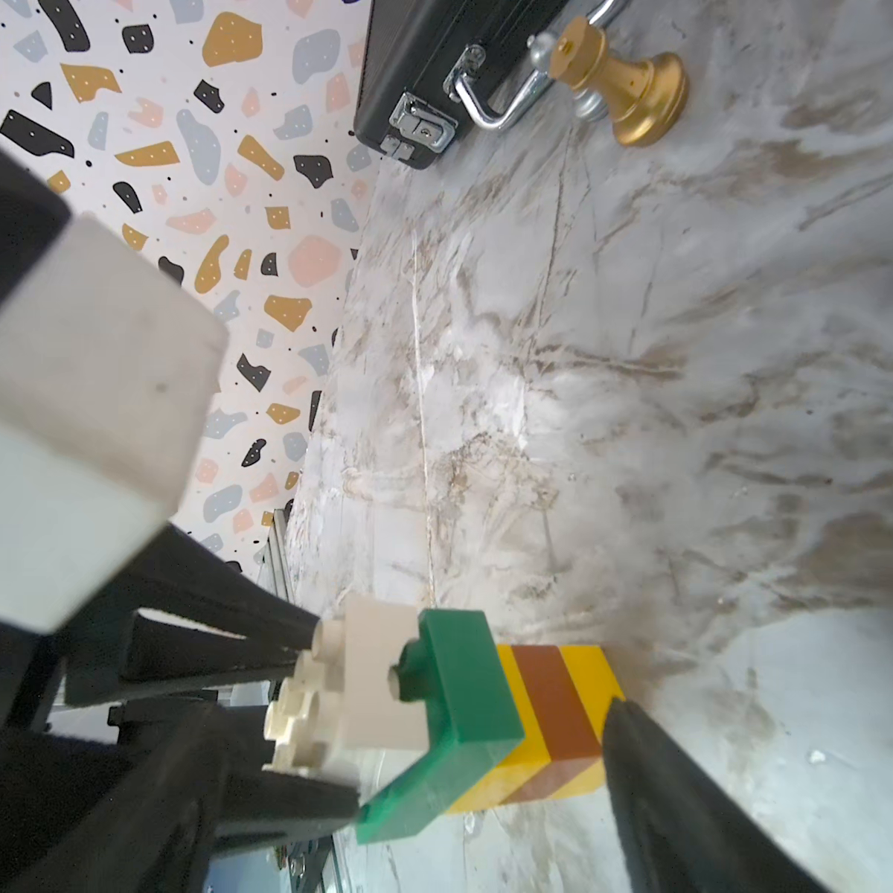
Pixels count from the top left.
Q: Along the approach direction, how far is the green brick seen at (456, 717) past the fingertips?
A: 1.3 cm
